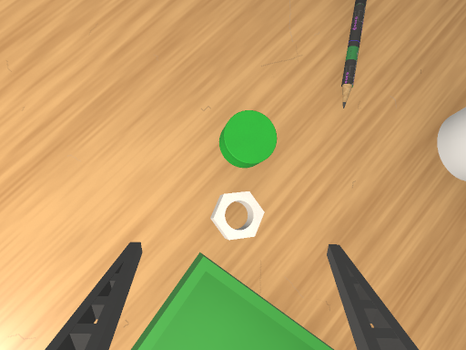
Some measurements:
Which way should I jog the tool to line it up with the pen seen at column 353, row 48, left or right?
right
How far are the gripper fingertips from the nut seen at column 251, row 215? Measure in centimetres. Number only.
9.7
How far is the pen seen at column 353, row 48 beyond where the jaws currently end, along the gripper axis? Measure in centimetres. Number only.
18.5
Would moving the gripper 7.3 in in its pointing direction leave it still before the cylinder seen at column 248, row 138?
Nope.
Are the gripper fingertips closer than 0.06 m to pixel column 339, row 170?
Nope.
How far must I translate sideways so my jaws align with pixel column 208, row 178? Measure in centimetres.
left: 2.0
